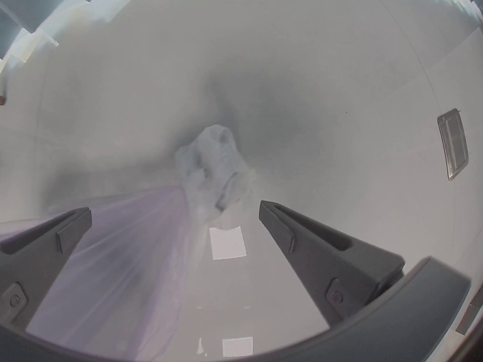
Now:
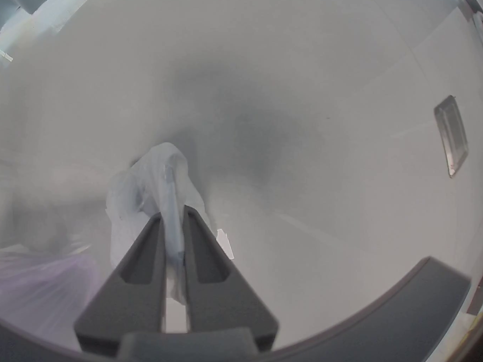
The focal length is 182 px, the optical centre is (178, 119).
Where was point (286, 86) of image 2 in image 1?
[313, 87]
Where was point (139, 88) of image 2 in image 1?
[195, 77]
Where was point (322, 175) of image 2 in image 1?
[337, 159]
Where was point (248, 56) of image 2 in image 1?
[284, 60]
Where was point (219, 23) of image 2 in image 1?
[261, 30]
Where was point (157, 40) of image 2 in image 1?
[209, 39]
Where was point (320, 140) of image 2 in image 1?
[336, 132]
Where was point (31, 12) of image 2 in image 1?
[88, 0]
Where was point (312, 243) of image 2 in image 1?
[327, 214]
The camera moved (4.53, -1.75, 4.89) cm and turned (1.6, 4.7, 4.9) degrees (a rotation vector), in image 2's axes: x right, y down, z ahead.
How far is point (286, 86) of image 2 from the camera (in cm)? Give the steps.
In image 1: (313, 87)
Lens distortion: too large to triangulate
Depth ≈ 18.3 cm
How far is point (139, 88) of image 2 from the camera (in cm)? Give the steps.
In image 1: (195, 77)
Lens distortion: small
With the camera's turn undone = (195, 77) rotated by (-1.6, -4.7, -4.9) degrees = (177, 82)
Parallax in x = 177 − 139 = 38 px
Pixels from centre = 177 − 178 = -1 px
Depth = (focal length × move right − pixels from centre × move ahead) ÷ parallax = (182 × 4.53 − (-1) × 4.89) ÷ 38 = (824.46 − (-4.89)) ÷ 38 = 829.35 ÷ 38 = 21.8 cm
